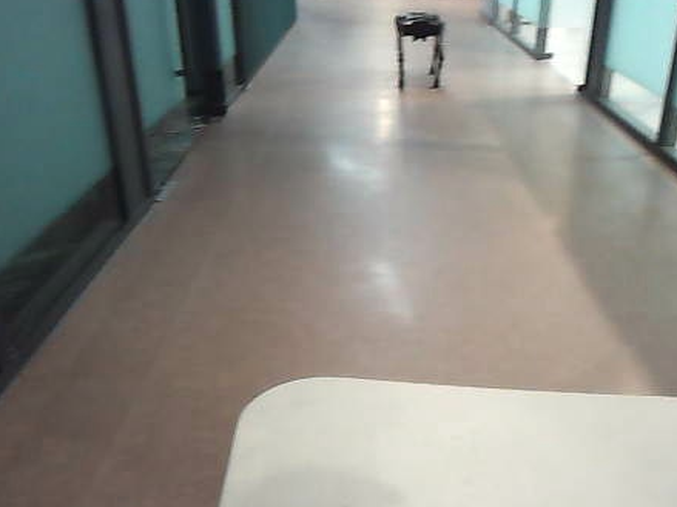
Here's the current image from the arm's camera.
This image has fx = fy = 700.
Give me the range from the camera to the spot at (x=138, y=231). 2.73 meters
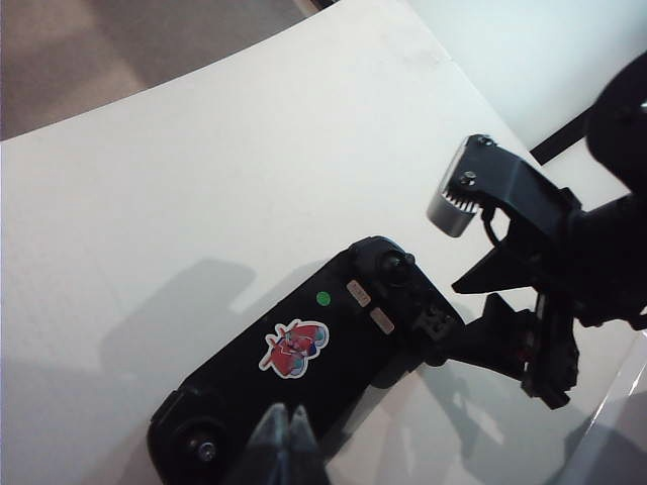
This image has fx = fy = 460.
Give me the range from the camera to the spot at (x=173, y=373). 0.29 meters
